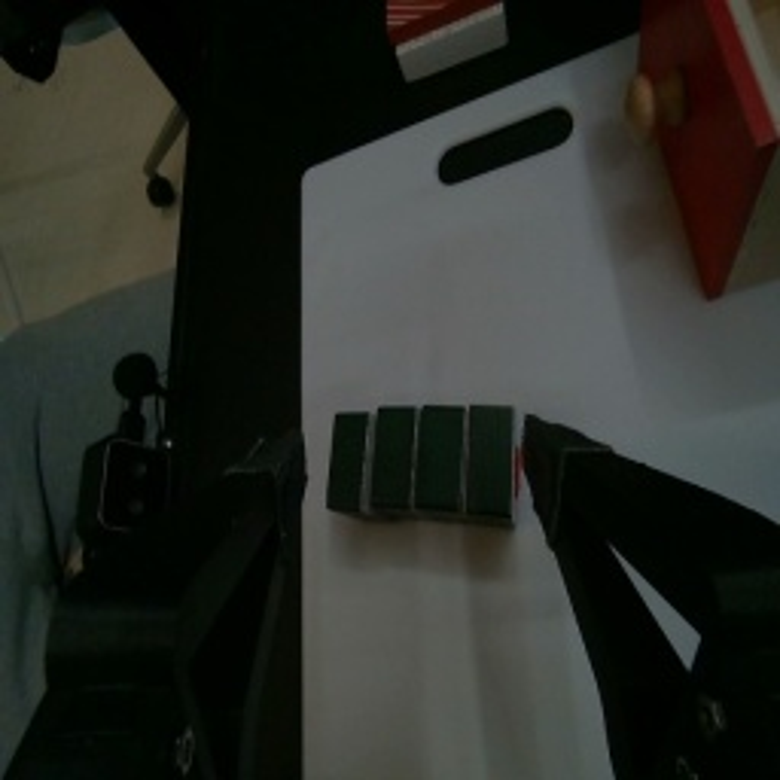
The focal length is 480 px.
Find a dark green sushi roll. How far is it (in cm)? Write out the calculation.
Pixel: (428, 464)
Edges: (419, 457), (461, 459)
Size in pixels = √((461 - 419)² + (459 - 457)²) = 42 px
True size ≈ 1.9 cm
Depth = focal length · true size / size in pixels = 480 · 1.9 / 42 = 21.7 cm
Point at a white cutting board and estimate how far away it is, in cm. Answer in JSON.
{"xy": [458, 275], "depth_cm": 25.9}
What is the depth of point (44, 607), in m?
0.487
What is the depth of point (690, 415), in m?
0.205
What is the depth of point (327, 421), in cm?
26.6
